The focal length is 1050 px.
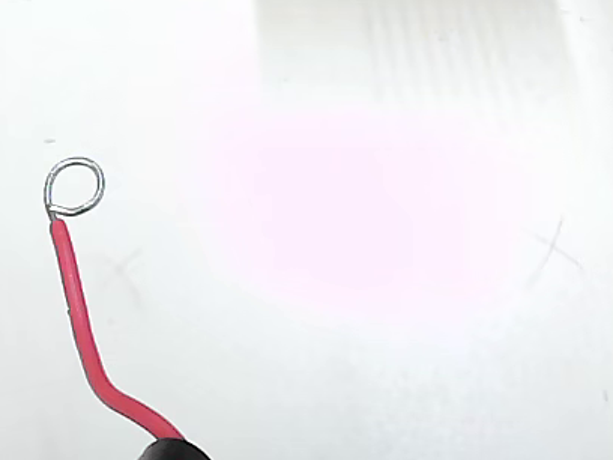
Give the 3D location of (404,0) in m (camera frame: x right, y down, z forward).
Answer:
(0.029, -0.067, 0.295)

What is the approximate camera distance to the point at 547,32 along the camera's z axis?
11.52 inches

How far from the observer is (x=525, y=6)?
0.971ft

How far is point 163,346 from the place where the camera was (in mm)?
247

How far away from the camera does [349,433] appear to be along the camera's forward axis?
0.783 feet

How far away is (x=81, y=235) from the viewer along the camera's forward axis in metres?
0.258

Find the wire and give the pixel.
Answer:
[86, 334]

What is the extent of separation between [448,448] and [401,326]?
0.032 metres

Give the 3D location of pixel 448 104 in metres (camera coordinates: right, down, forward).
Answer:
(0.039, -0.034, 0.280)

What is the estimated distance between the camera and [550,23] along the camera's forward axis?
29.4cm

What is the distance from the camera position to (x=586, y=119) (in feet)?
0.918

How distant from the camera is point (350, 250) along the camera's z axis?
25.9cm

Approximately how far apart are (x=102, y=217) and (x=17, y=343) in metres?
0.040

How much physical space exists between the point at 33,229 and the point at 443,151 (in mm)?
109

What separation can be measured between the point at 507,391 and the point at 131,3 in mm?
151
